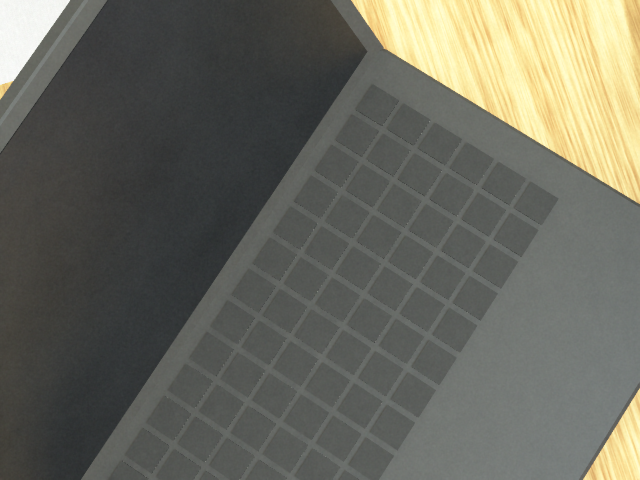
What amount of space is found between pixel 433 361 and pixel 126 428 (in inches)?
6.14

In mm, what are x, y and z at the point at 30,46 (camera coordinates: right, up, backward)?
(-377, 252, -1607)

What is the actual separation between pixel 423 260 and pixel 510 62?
0.383 feet

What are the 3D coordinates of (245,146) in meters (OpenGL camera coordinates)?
(-0.035, 0.044, -0.586)

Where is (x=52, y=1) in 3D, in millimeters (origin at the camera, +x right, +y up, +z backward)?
(-350, 312, -1615)

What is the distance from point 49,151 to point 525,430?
0.268m

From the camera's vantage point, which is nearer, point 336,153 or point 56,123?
point 56,123

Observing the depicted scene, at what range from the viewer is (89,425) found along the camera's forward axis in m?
0.588

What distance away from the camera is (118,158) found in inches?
20.57

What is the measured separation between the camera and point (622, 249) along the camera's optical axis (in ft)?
2.013

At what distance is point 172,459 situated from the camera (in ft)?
1.997

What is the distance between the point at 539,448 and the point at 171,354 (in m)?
0.187

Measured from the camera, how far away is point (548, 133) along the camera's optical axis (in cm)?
63.7

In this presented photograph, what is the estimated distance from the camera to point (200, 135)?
1.827ft

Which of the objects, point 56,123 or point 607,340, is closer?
point 56,123

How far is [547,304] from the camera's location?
61.1cm

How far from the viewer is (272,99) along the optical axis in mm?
586

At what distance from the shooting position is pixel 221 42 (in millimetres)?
540

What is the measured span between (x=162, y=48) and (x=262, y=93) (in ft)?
0.249

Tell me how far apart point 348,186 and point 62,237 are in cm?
16.6
